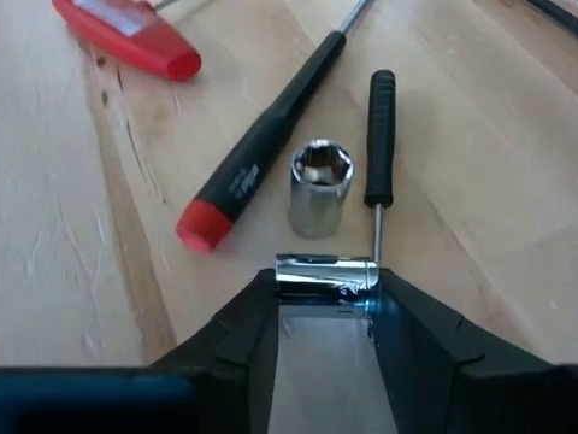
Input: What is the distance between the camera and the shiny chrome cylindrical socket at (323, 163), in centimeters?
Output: 10.6 cm
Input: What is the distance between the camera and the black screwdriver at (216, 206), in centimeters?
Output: 11.0 cm
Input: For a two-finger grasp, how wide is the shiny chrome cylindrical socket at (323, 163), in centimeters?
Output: 1.5 cm
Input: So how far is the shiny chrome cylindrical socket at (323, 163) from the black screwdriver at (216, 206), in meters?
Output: 0.032 m
